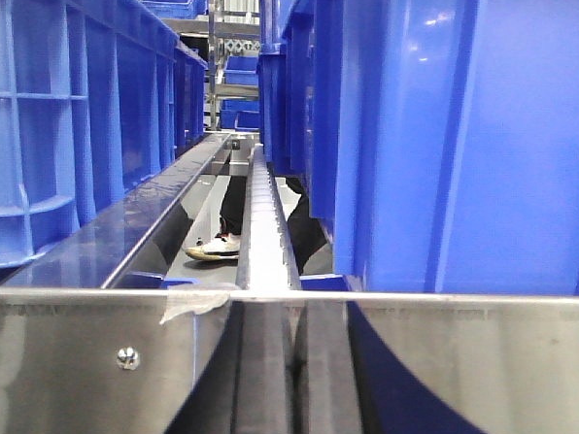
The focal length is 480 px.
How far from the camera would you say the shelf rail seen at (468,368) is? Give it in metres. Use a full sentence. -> The distance from the camera to the shelf rail seen at (468,368) is 0.194 metres.
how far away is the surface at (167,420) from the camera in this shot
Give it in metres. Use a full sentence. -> In camera coordinates, the surface at (167,420) has a depth of 0.183 metres.
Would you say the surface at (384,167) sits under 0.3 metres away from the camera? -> Yes.
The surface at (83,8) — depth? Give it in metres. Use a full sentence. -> The distance between the lens and the surface at (83,8) is 0.270 metres.
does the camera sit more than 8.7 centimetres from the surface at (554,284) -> Yes.
